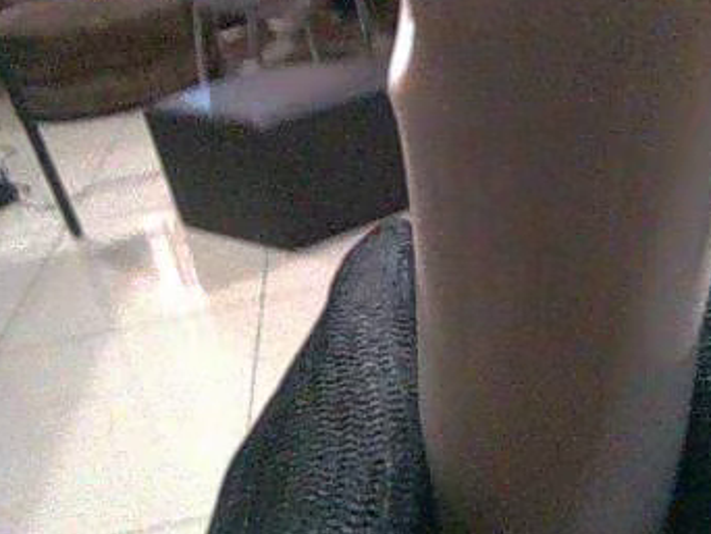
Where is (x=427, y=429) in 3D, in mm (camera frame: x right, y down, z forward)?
(5, 12, 62)

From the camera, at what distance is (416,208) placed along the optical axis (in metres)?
0.055

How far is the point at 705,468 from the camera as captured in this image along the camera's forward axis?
6.1 cm

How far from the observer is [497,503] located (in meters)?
0.060

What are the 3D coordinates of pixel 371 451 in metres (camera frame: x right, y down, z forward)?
(0.001, 0.013, 0.059)

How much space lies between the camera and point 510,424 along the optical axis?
0.056 m

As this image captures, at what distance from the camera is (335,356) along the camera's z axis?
6.5cm

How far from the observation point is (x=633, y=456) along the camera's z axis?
0.187ft

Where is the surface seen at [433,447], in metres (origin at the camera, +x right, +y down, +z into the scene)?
(0.006, 0.013, 0.062)

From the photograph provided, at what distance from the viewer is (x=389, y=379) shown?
0.063 m

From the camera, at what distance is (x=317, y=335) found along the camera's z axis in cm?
7.1

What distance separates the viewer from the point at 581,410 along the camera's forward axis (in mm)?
54
